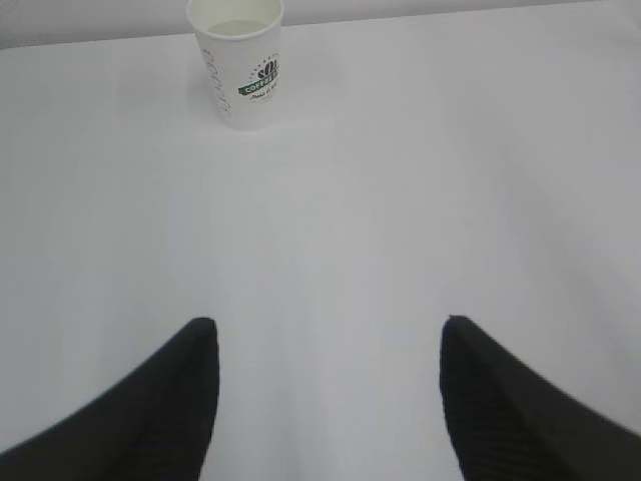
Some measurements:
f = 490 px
farther one between the surface at (9, 243) and the surface at (59, 404): surface at (9, 243)
camera range to the paper cup seen at (239, 63) (inches): 17.3
depth at the surface at (334, 70) (inches): 22.9
lens-to-surface at (526, 105) distance (inches): 21.4
